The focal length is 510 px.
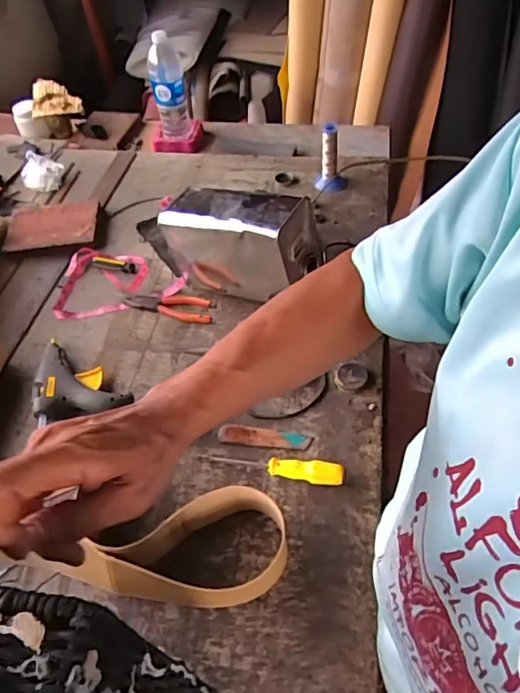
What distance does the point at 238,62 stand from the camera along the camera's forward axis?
6.753ft

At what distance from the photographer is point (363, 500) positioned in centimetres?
66.9

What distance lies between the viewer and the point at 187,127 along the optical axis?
133.5 cm

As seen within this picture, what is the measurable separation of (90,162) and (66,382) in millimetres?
728

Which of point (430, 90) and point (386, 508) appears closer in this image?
point (386, 508)

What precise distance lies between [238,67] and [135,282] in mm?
1497

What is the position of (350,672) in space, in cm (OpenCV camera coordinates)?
(9.8, 35.2, 55.0)

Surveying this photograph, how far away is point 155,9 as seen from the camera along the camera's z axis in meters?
2.019

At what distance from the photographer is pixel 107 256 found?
100.8cm

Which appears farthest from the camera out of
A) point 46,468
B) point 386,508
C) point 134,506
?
point 386,508

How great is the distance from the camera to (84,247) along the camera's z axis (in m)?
1.038

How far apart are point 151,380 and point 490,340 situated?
2.023 ft

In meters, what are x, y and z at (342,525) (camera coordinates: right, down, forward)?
(0.105, 0.228, 0.649)

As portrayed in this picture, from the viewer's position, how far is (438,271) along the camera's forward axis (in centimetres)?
36.1

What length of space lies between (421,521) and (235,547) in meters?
0.337

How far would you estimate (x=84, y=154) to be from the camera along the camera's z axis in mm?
1297

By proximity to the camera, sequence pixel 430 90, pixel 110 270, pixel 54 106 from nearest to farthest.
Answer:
pixel 110 270 < pixel 54 106 < pixel 430 90

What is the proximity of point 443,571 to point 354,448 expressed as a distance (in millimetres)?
394

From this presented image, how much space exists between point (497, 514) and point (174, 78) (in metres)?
1.266

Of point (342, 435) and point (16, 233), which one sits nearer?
point (342, 435)

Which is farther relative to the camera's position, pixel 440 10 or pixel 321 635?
pixel 440 10

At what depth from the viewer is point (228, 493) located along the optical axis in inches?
24.44

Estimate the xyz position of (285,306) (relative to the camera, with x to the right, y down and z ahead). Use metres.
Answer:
(0.020, -0.031, 0.403)
